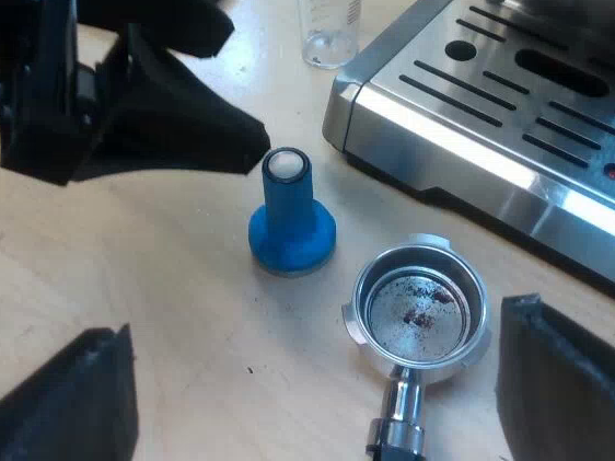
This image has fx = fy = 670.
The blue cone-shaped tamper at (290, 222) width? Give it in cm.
4.4 cm.
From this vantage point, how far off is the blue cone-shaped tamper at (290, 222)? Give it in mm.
359 mm.
